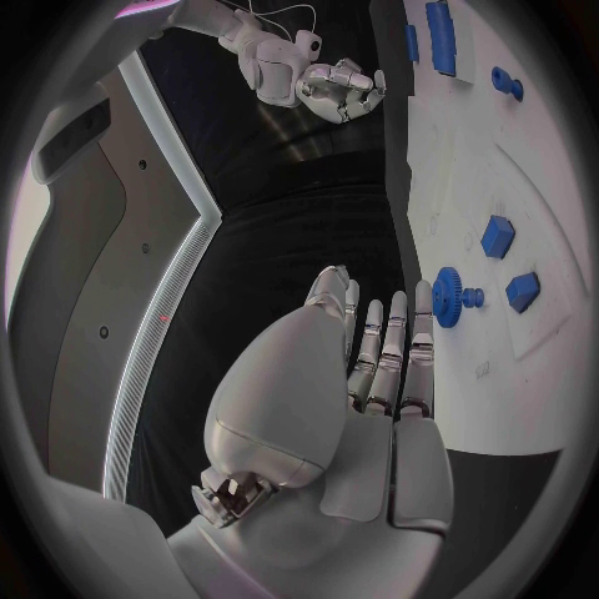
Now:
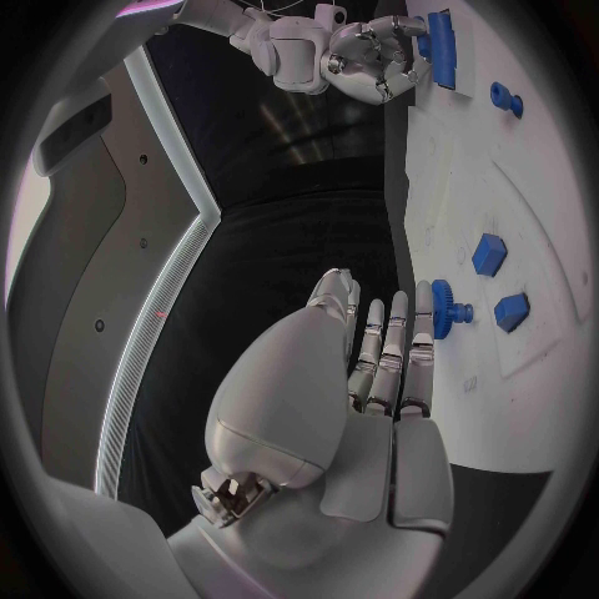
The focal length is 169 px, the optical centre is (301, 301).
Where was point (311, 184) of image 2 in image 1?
[311, 180]
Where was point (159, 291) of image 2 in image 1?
[162, 295]
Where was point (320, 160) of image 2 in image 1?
[318, 156]
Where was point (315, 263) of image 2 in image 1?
[316, 261]
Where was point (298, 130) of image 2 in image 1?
[296, 128]
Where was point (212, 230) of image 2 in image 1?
[214, 232]
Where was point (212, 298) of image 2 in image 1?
[216, 300]
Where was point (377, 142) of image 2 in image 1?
[376, 136]
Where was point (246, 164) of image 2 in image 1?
[245, 164]
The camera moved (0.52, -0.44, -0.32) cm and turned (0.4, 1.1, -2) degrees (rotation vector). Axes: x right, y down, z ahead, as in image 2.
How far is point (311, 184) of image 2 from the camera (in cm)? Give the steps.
Match in image 1: (311, 180)
Lens distortion: too large to triangulate
Depth by eye: about 108.5 cm
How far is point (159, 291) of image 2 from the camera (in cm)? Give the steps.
Match in image 1: (162, 295)
Lens distortion: too large to triangulate
Depth by eye: about 102.1 cm
